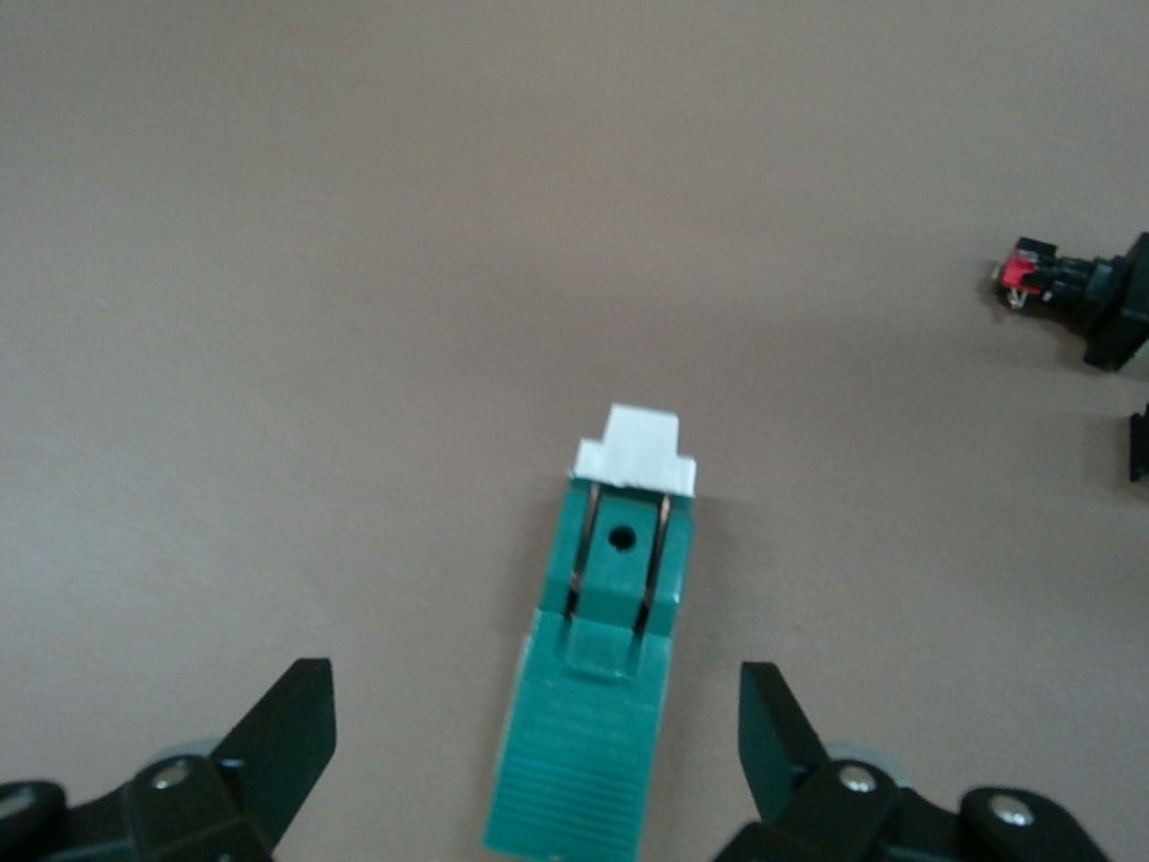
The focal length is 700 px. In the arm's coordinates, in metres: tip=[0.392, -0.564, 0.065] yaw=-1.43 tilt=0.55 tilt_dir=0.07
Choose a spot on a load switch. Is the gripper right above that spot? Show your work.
Load switch: pixel (607, 683)
Where the gripper would land: (539, 717)
Offset right in the image ≈ 0.020 m
Offset up in the image ≈ 0.009 m
Image right, in the arm's axes = (cos(yaw), sin(yaw)) = (cos(-1.43), sin(-1.43)) = (0.140, -0.990)
Image up, in the arm's axes = (-sin(yaw), cos(yaw)) = (0.990, 0.140)
Move = offset right × image right + offset up × image up = 0.020 × (0.140, -0.990) + 0.009 × (0.990, 0.140) = (0.012, -0.019) m
Target = tip + move = (0.392, -0.564) + (0.012, -0.019) = (0.404, -0.583) m
Distance to move = √(0.012² + (-0.019)²) = 0.022 m
Lined up (within 0.02 m)? 0.022 ≥ 0.02, so no
